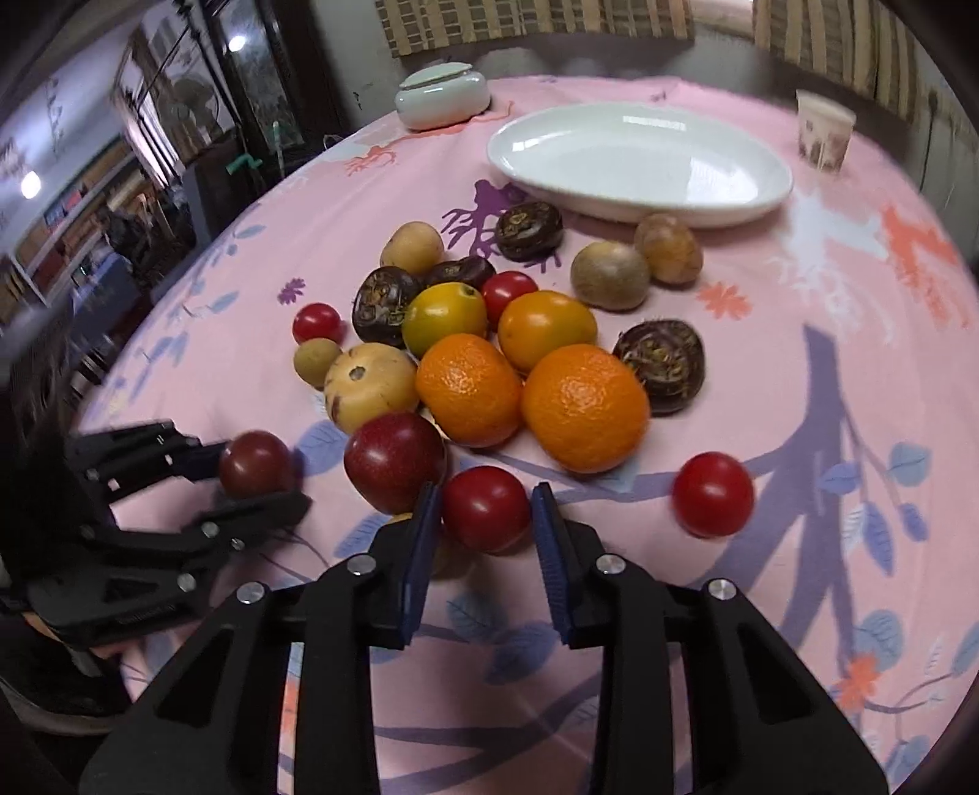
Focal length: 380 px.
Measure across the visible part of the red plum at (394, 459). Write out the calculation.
Physical size ≈ 3.7 cm
Opposite edges: (360, 494), (431, 423)
Size in the image = sqrt((431 - 360)^2 + (494 - 423)^2) = 100 px
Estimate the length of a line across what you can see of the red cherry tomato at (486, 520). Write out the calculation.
Physical size ≈ 3.0 cm
Opposite edges: (486, 465), (486, 554)
Size in the image = 554 - 465 = 89 px
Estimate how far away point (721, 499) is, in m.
0.102
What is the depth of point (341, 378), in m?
0.157
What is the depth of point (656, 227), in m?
0.167
